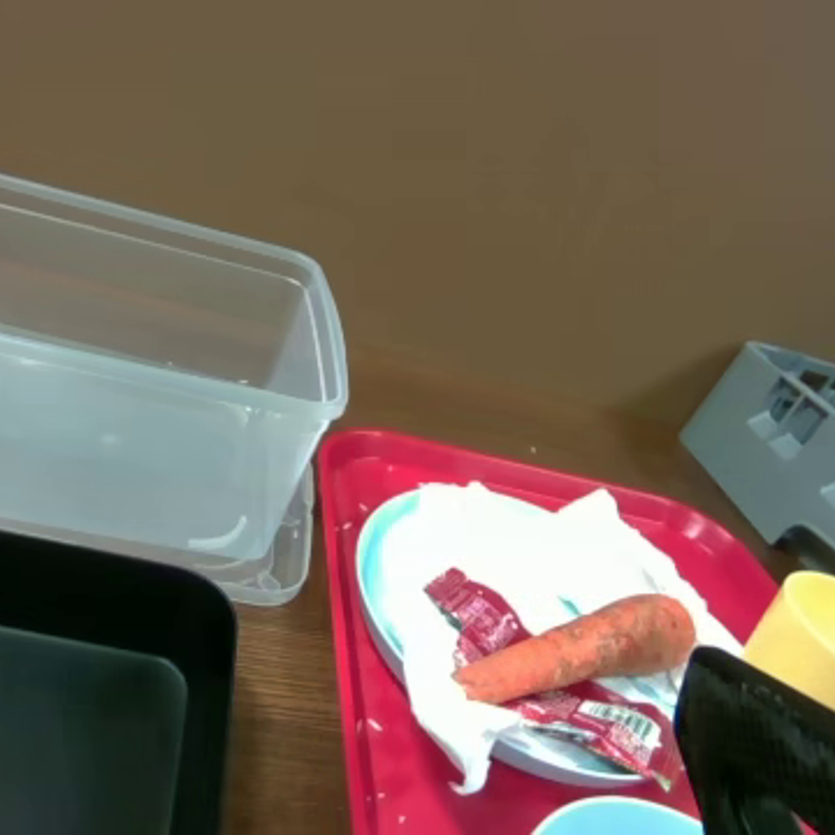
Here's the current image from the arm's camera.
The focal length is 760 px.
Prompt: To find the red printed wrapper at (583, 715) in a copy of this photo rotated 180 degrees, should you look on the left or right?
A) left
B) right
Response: A

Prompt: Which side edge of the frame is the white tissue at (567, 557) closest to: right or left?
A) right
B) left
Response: A

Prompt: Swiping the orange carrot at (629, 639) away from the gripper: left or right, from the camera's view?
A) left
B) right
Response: B

